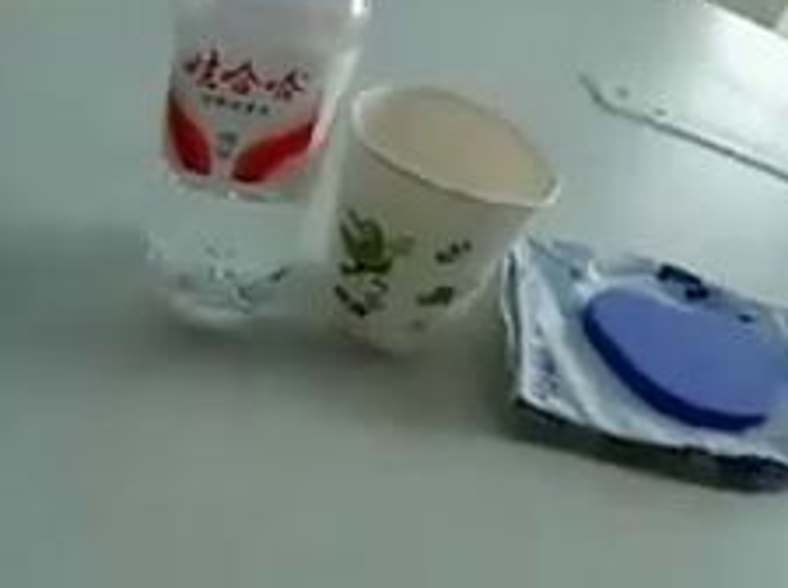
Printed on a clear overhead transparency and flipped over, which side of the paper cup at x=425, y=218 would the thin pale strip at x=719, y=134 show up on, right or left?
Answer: left
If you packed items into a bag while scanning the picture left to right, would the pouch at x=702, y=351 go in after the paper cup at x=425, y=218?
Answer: yes
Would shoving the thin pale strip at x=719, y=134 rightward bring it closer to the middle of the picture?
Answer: no
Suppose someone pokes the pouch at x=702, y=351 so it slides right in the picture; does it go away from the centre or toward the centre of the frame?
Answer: away from the centre
